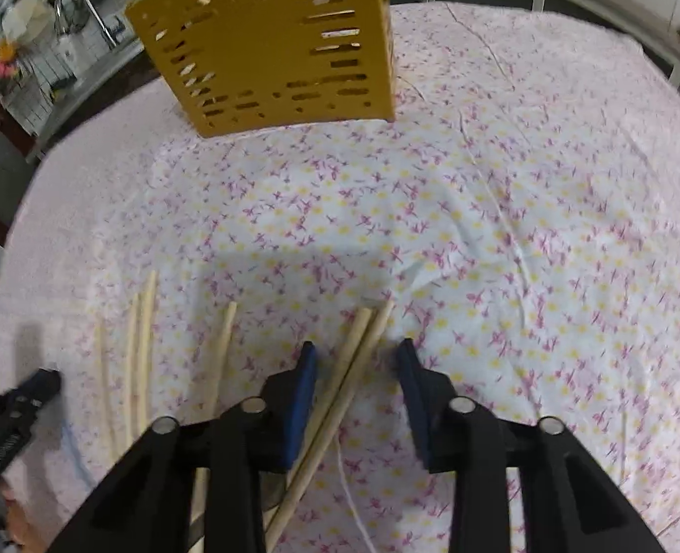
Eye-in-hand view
Question: Say which is nearer to the lens: the counter seen at x=529, y=241 or the spot at pixel x=317, y=196. Tell me briefly.
Answer: Pretty sure it's the counter seen at x=529, y=241.

Question: ok so the yellow slotted utensil holder seen at x=276, y=42 and the spot at pixel x=201, y=444, which one is further away from the camera in this shot
Tell me briefly.
Answer: The yellow slotted utensil holder seen at x=276, y=42.

Question: Where along the depth axis is the spot at pixel x=162, y=166, counting from the camera? Tell me briefly.
Answer: It's roughly 0.205 m from the lens.

Question: Which is the closer of the two, the spot at pixel x=278, y=85 or the spot at pixel x=311, y=433? Tell me briefly.
Answer: The spot at pixel x=311, y=433, by the look of it.

Question: what depth is the spot at pixel x=421, y=231 at
Tell me briefly.
Answer: I'd say 0.140 m.

Question: Find the depth of the spot at pixel x=507, y=175. Tell me briefly.
Answer: That's 0.141 m.

